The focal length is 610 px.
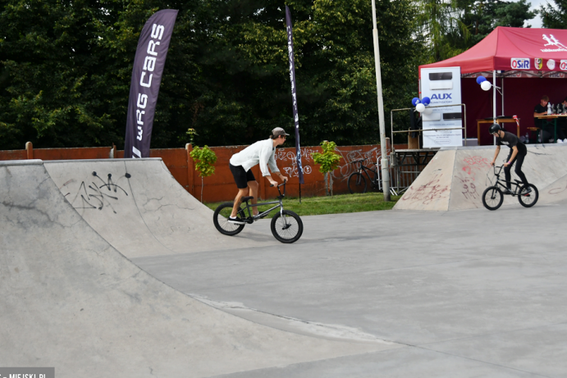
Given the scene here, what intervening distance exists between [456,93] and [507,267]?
41.3 ft

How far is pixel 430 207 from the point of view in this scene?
15299mm

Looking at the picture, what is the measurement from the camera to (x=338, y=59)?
29.4 m

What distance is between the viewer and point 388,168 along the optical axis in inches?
761

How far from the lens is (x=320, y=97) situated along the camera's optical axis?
2929 cm

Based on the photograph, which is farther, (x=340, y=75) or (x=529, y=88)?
(x=340, y=75)

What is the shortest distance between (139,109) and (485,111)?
44.6ft

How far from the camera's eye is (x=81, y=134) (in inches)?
1020

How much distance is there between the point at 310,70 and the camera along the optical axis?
30.5 metres

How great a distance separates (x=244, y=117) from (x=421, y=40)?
13.0 metres

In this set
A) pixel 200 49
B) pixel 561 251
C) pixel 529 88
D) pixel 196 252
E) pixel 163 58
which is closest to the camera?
pixel 561 251

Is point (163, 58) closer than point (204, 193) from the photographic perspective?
Yes

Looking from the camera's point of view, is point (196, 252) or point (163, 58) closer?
point (196, 252)

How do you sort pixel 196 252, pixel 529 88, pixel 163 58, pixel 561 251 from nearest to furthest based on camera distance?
pixel 561 251, pixel 196 252, pixel 163 58, pixel 529 88

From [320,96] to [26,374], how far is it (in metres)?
26.4

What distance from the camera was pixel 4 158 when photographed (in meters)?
18.1

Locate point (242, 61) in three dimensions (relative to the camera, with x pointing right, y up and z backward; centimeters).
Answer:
(-192, 600, -2870)

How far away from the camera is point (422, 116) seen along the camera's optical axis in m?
18.9

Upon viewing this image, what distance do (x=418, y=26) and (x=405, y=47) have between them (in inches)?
433

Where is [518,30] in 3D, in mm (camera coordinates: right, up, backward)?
(7823, 5262, -20444)

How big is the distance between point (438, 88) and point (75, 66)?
1641 centimetres

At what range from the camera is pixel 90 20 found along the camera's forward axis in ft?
90.5

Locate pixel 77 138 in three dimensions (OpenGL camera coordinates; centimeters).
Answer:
(-872, 215, -2589)
